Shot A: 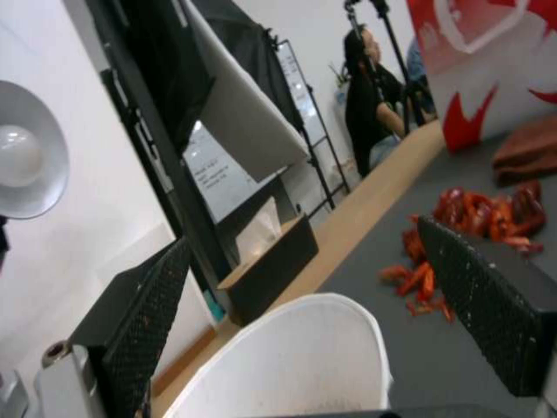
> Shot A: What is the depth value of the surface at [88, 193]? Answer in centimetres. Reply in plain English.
The surface at [88, 193] sits about 61.0 cm away.
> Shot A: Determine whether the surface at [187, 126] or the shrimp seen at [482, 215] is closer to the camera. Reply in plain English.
The shrimp seen at [482, 215], I think.
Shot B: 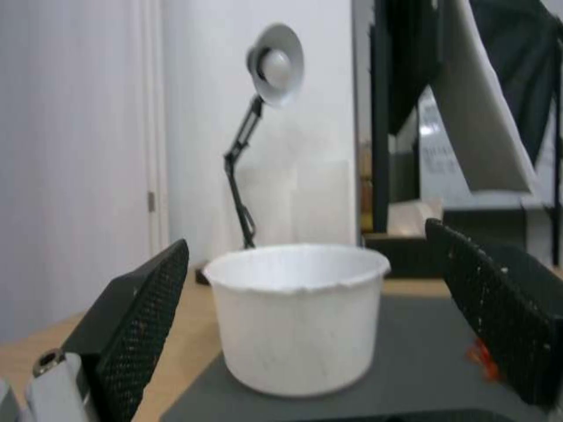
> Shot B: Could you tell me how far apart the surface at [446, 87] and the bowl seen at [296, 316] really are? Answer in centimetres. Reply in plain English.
Roughly 103.2 cm in a straight line.
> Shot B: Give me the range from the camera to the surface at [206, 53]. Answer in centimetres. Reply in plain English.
Approximately 92.7 cm.
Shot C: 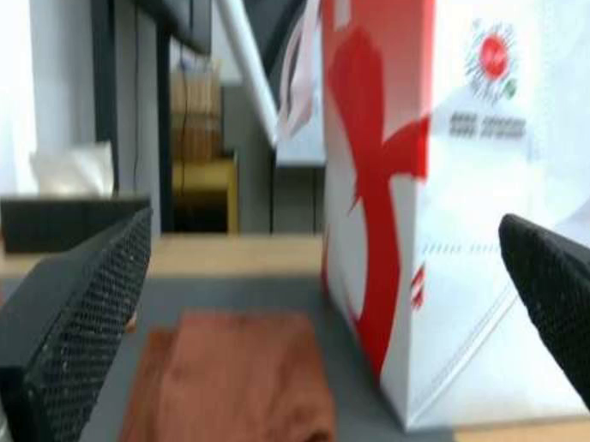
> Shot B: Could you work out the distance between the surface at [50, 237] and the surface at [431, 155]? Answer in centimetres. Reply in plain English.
~242.2 cm
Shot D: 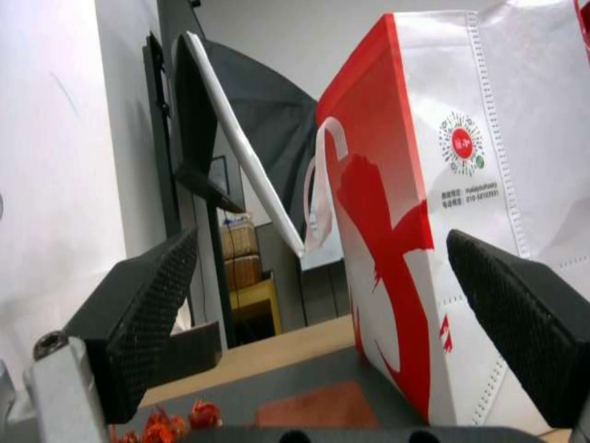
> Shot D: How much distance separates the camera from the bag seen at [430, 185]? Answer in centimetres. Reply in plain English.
Maybe 27.0 cm.
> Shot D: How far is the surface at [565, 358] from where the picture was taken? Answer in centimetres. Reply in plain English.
Depth: 7.3 cm.
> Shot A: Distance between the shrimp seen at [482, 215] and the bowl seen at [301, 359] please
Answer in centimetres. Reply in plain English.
I get 25.3 cm.
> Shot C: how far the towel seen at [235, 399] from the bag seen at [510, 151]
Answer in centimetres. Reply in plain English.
Roughly 24.4 cm in a straight line.
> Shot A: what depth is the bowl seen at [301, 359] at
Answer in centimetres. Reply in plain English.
30.4 cm.
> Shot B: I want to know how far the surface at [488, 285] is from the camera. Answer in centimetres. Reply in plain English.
8.1 cm from the camera.
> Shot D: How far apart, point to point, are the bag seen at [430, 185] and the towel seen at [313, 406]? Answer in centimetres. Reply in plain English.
Around 23.7 cm, point to point.
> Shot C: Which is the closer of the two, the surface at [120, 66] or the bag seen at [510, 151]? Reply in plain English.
The bag seen at [510, 151] is nearer the lens.
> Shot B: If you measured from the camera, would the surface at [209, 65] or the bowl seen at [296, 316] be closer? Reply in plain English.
The closer one is the bowl seen at [296, 316].
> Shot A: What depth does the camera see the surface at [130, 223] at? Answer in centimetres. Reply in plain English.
It's roughly 64.9 cm from the lens.
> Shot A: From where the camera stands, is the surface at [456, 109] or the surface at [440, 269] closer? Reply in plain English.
The surface at [440, 269] is in front.
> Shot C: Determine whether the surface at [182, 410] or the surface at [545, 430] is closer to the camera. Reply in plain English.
The surface at [182, 410] is the nearer one.
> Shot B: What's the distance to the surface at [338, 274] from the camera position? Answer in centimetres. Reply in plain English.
Close to 46.4 cm.
